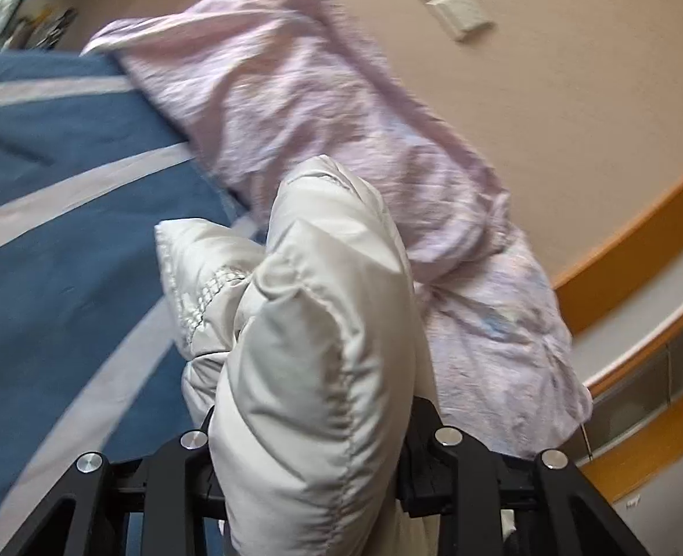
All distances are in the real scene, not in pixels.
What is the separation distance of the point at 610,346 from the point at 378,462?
94.8 cm

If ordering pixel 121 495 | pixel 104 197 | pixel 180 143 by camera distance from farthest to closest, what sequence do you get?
1. pixel 180 143
2. pixel 104 197
3. pixel 121 495

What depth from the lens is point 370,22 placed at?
19.88 inches

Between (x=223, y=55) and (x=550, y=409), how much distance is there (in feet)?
2.757

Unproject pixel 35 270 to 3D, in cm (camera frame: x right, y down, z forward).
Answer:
(-19.1, -0.5, 16.3)

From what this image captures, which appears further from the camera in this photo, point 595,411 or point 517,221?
point 595,411

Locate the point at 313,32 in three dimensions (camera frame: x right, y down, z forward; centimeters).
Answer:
(-3.6, -35.7, 43.3)

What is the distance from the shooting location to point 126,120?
0.324 meters

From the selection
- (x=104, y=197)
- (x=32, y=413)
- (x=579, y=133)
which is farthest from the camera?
(x=579, y=133)

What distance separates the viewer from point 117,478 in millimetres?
64

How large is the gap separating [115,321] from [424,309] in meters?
0.462

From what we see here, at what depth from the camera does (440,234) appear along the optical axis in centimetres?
51.1

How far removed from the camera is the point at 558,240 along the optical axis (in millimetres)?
630

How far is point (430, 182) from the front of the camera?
497 millimetres

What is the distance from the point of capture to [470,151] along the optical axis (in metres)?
0.508

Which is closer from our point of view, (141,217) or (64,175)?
(64,175)

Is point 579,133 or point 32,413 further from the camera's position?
point 579,133

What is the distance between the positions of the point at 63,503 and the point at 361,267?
0.084m

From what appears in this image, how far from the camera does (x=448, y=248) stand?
51.1cm

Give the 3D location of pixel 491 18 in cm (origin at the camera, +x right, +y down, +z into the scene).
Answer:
(27.5, -46.1, 47.4)

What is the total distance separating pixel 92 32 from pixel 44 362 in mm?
775

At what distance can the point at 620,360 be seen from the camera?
0.724 meters

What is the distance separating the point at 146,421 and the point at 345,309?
0.189m
